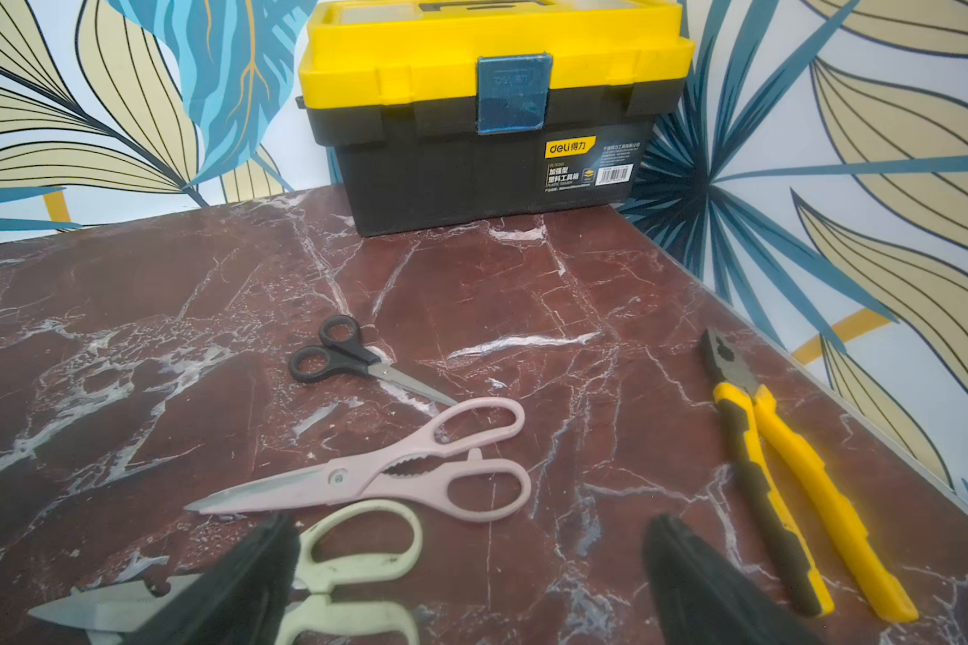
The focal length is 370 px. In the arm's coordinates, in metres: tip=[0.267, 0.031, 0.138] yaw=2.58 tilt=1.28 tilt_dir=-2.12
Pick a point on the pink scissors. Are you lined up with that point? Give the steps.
Pink scissors: at (351, 478)
Where the gripper would land if it went straight down: (478, 634)
Offset right in the picture ≈ -0.077 m
Offset up in the picture ≈ 0.068 m
Picture right, in the arm's axes = (cos(yaw), sin(yaw)) = (cos(2.58), sin(2.58)) = (-0.846, 0.533)
Picture up, in the arm's axes = (-sin(yaw), cos(yaw)) = (-0.533, -0.846)
Move = offset right · picture right + offset up · picture up = -0.077 · (-0.846, 0.533) + 0.068 · (-0.533, -0.846) = (0.029, -0.099) m
Target = tip + move = (0.267, 0.031) + (0.029, -0.099) = (0.296, -0.068) m
Length of the move = √(0.029² + (-0.099)²) = 0.103 m
Lined up (within 0.02 m)? 0.103 ≥ 0.02, so no
